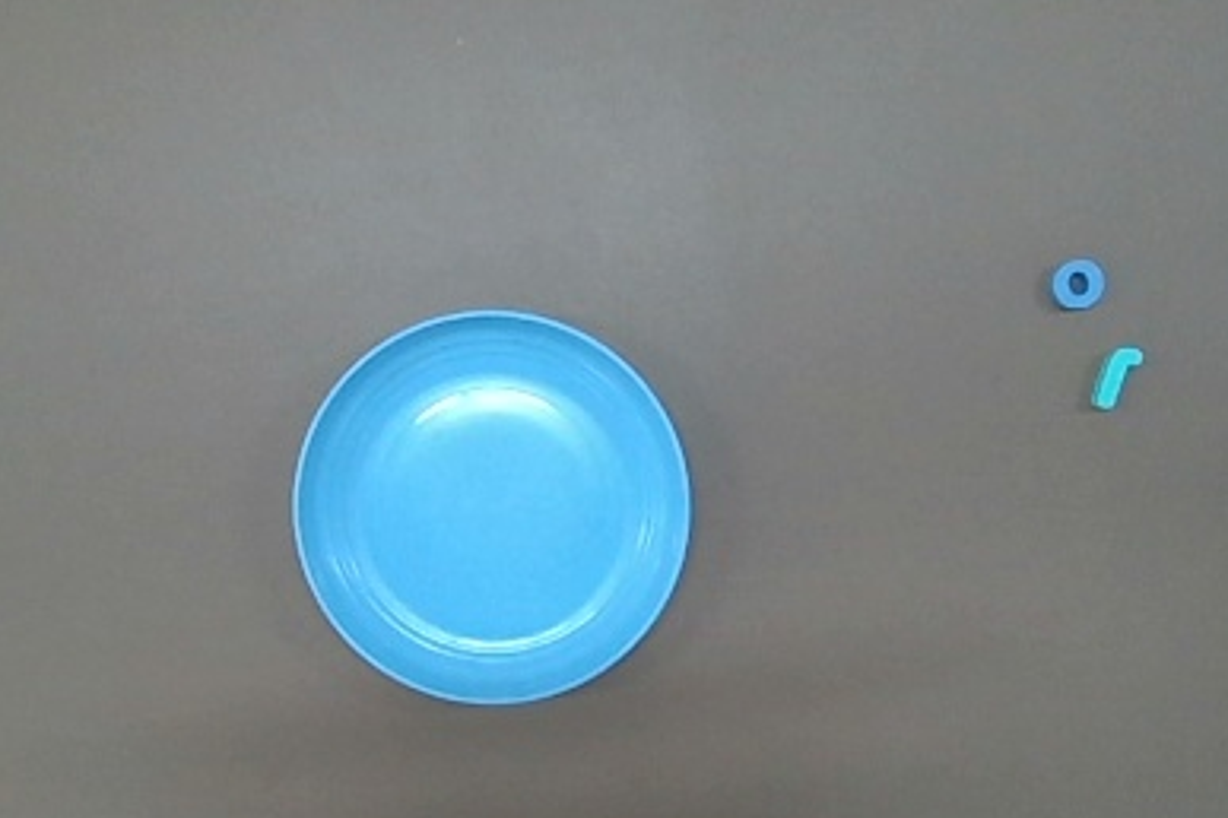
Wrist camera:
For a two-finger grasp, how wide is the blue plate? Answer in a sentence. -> My estimate is 19.6cm.
